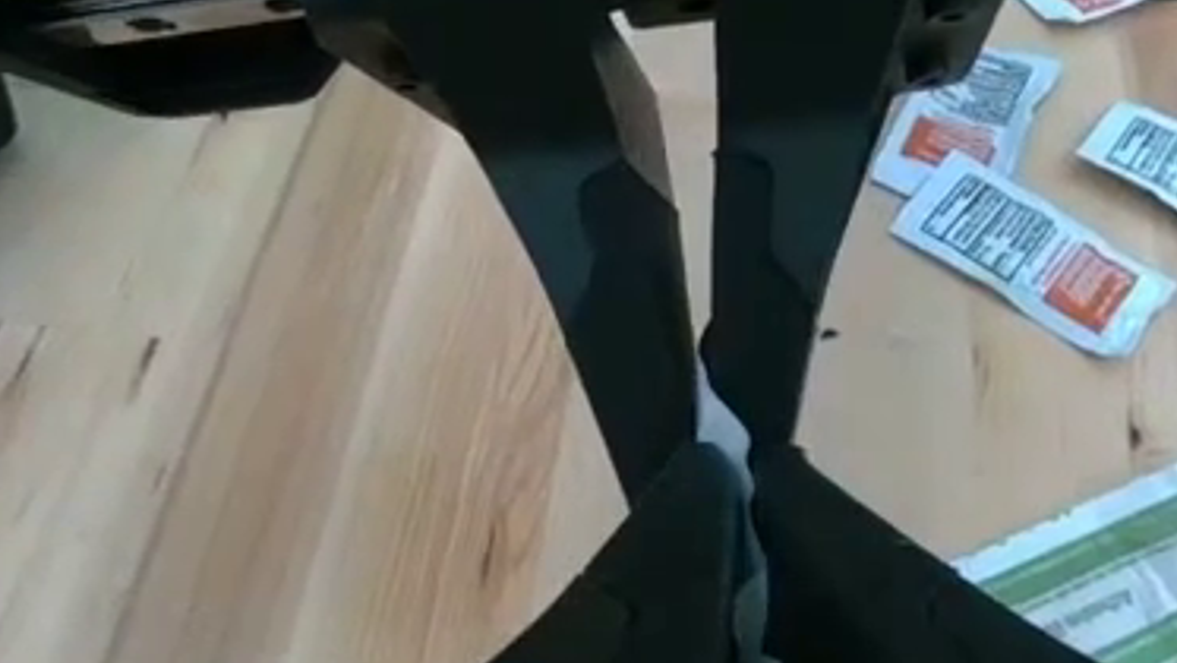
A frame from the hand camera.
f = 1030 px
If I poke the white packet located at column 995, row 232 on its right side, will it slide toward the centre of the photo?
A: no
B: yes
B: yes
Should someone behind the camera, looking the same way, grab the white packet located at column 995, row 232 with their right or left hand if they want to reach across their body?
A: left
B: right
A: left
